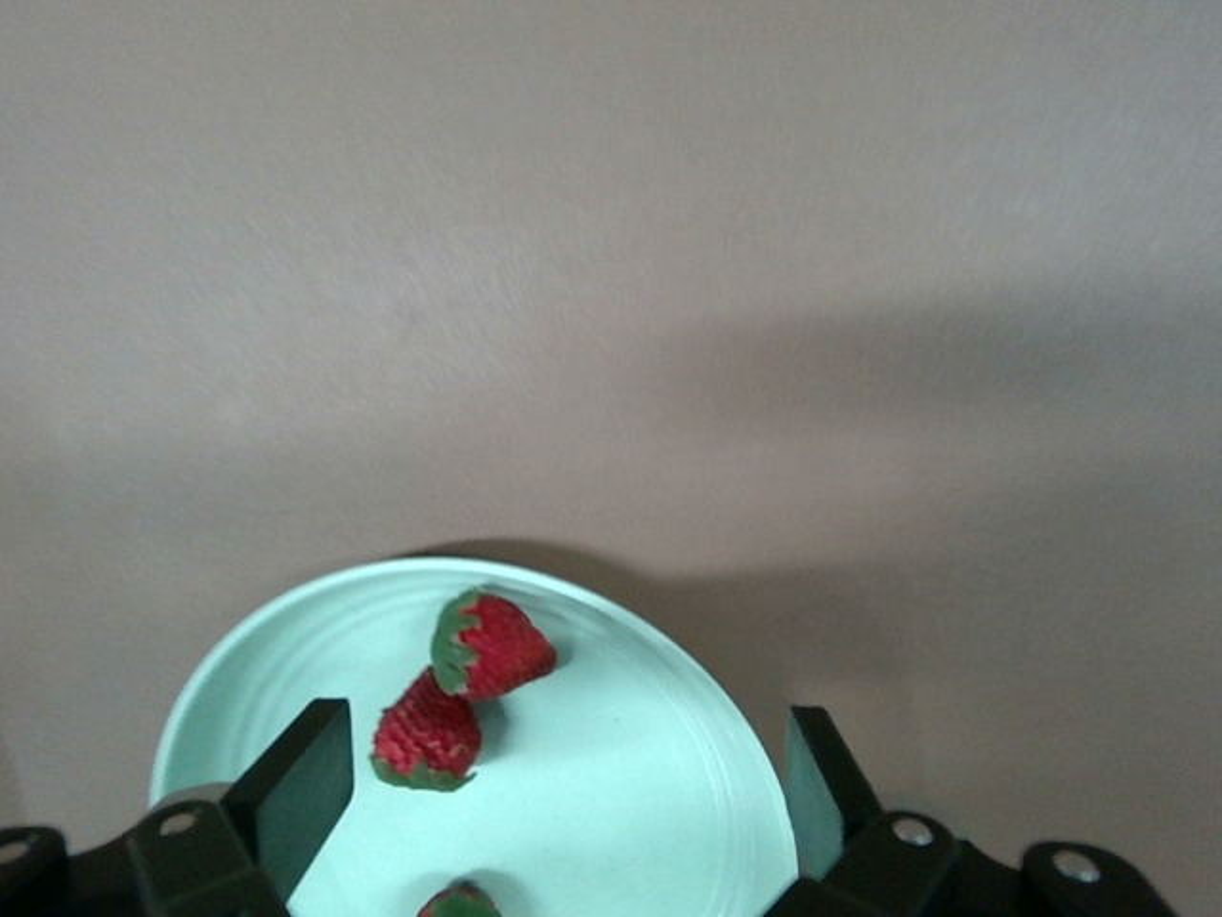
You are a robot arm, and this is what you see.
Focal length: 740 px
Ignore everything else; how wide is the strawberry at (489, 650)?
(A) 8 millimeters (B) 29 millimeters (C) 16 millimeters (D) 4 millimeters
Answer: (B)
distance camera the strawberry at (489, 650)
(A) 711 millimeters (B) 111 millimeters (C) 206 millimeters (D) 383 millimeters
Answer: (C)
